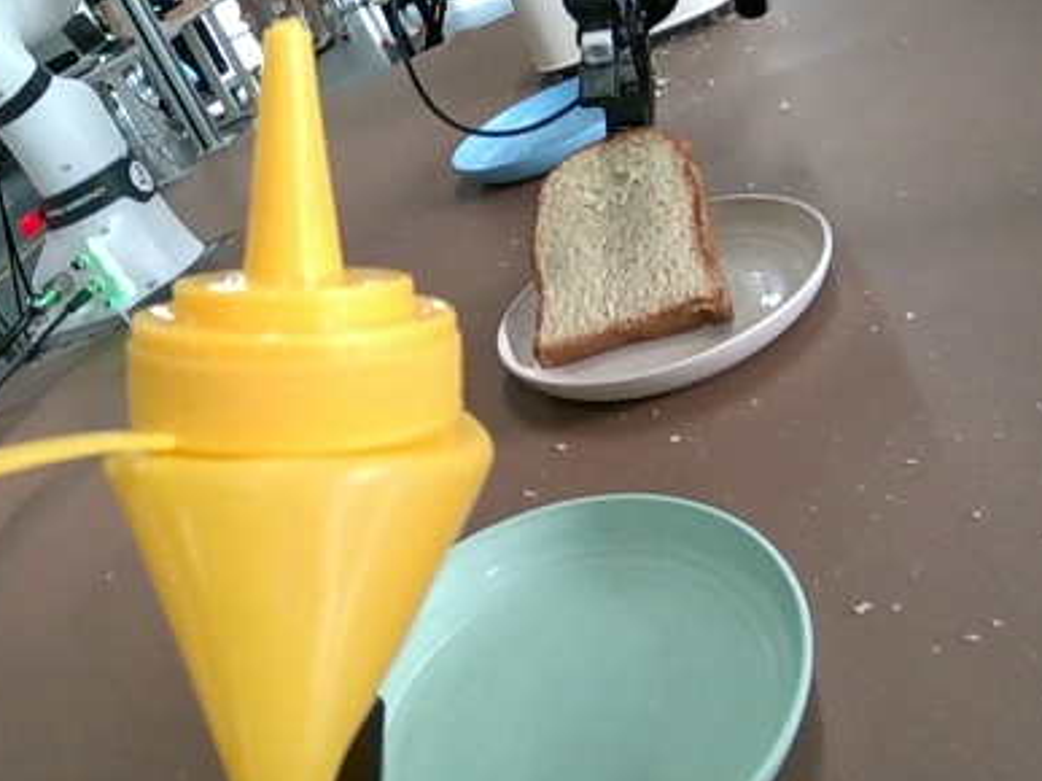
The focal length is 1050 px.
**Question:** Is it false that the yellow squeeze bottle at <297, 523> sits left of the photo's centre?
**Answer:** no

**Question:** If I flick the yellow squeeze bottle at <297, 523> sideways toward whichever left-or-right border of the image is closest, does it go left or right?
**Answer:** left

